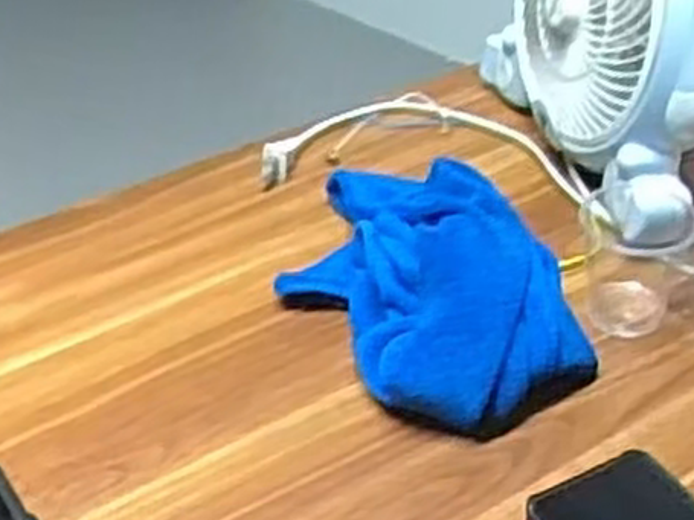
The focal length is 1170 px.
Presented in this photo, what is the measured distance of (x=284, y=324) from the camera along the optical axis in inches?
28.36

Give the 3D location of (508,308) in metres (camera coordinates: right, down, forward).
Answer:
(0.088, 0.026, 0.634)

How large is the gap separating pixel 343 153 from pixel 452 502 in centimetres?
35.4

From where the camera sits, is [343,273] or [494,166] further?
[494,166]

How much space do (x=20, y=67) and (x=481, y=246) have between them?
225.3 cm

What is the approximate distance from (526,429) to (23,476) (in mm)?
270

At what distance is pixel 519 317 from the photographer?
2.081 ft

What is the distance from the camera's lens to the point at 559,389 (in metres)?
0.672

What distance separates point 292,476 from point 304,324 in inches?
4.93

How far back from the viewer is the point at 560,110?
32.71 inches

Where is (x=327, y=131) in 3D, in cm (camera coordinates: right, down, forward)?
(-1.5, -9.7, 90.0)

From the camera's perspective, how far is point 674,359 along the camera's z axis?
69.1cm

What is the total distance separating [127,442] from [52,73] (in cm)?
221.0

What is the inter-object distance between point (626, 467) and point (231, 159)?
1.336 feet

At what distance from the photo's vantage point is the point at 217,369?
68.7cm

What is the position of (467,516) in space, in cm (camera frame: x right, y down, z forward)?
(6.2, 13.2, 59.9)

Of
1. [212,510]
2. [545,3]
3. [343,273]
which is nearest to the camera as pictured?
[212,510]

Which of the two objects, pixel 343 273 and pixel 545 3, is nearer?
pixel 343 273

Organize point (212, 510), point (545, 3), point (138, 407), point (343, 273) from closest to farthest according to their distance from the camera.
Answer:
point (212, 510) → point (138, 407) → point (343, 273) → point (545, 3)

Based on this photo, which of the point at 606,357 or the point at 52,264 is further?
the point at 52,264

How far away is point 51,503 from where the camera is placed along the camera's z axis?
60.6 cm

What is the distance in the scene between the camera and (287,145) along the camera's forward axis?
2.824 feet

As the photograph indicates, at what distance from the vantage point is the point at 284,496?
608mm
